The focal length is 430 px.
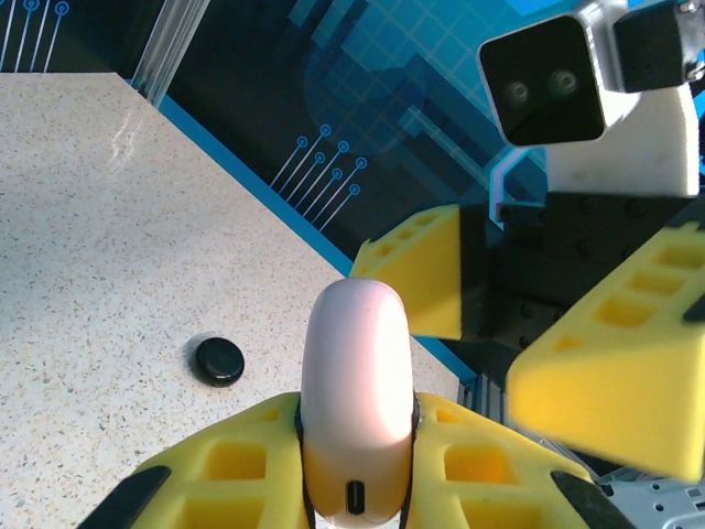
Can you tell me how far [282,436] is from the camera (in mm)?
73

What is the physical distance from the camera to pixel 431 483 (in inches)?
2.41

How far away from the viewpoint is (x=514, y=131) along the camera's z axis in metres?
0.15

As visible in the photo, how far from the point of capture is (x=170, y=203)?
20.51 inches

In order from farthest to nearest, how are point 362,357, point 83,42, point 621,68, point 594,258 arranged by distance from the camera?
point 83,42, point 594,258, point 621,68, point 362,357

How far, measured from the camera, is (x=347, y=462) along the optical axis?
0.229ft

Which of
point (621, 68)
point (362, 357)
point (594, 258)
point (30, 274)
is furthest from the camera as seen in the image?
point (30, 274)

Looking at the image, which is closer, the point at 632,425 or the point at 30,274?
the point at 632,425

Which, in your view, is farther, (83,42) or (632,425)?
(83,42)

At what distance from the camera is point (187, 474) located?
6.3cm

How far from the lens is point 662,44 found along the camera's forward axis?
119 mm

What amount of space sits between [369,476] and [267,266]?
0.50 meters

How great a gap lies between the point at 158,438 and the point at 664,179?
1.173ft

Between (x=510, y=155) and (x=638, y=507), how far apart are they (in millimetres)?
421

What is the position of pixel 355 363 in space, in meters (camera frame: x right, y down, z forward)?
(0.000, 0.017, 0.072)

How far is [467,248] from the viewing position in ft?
0.59

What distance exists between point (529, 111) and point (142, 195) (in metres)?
0.47

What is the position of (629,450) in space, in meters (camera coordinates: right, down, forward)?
(0.057, 0.038, 0.087)

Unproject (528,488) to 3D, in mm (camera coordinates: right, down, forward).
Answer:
(25, 32, 60)

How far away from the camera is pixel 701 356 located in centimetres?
7.8

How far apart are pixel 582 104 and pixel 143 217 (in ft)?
1.51

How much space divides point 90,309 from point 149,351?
0.200ft
